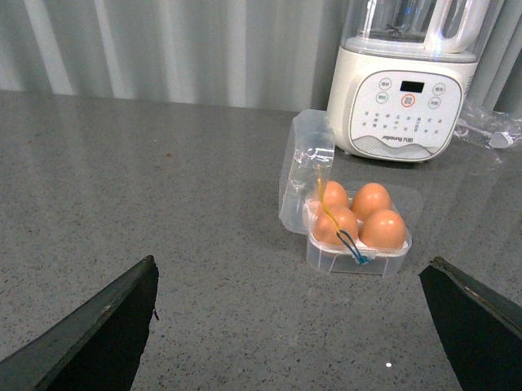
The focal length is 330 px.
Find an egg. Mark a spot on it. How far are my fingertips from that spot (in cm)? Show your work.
Where the fingertips would meet: pixel (289, 268), depth ≈ 10.2 cm
Egg: pixel (383, 231), depth ≈ 29.9 cm
Ahead = object depth − fingertip depth = 29.9 − 10.2 = 19.7 cm
Right of the fingertips ≈ 10.5 cm
Down from the fingertips ≈ 0.8 cm
Straight-line distance = √(ahead² + right² + down²) = √(19.7² + 10.5² + 0.8²) = 22.3 cm
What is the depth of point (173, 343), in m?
0.25
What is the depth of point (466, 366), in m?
0.08
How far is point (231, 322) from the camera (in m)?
0.26
